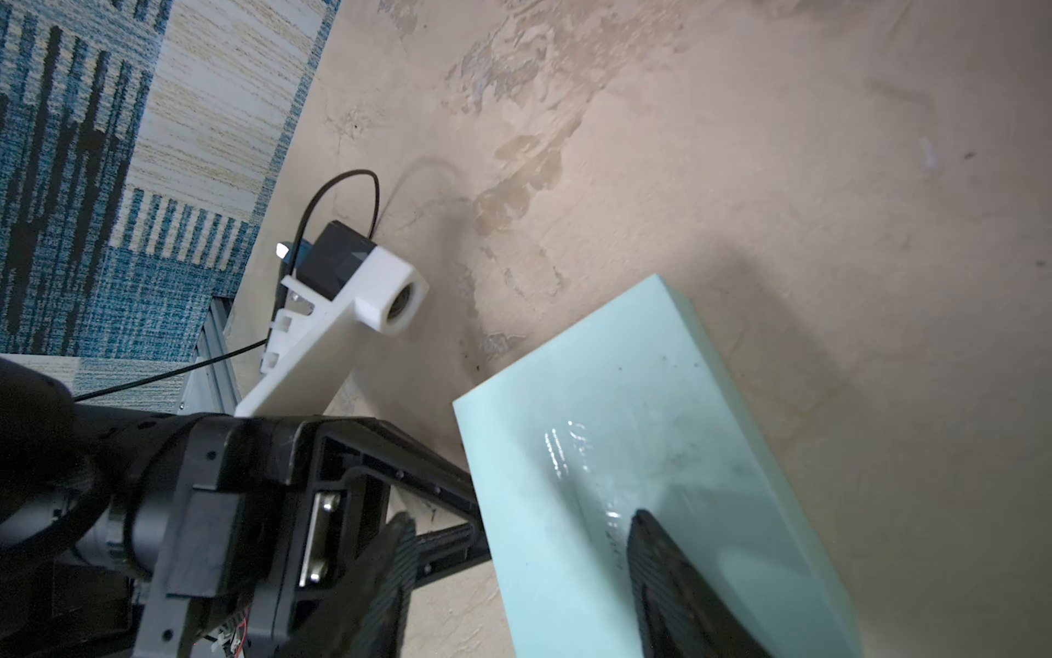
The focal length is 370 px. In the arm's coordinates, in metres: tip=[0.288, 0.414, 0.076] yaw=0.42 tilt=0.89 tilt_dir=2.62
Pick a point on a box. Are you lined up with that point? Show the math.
Box: pixel (598, 428)
Going straight down, the gripper lands at: (570, 515)
Error right in the picture ≈ 0.011 m
Error up in the picture ≈ 0.025 m
Picture right, in the arm's axes = (cos(yaw), sin(yaw)) = (cos(0.42), sin(0.42)) = (0.913, 0.408)
Picture up, in the arm's axes = (-sin(yaw), cos(yaw)) = (-0.408, 0.913)
Move = error right · picture right + error up · picture up = 0.011 · (0.913, 0.408) + 0.025 · (-0.408, 0.913) = (0.000, 0.027) m
New position = tip + move = (0.288, 0.414) + (0.000, 0.027) = (0.288, 0.441) m
Distance to move = √(0.000² + 0.027²) = 0.027 m
Lined up (within 0.02 m)? 0.027 ≥ 0.02, so no
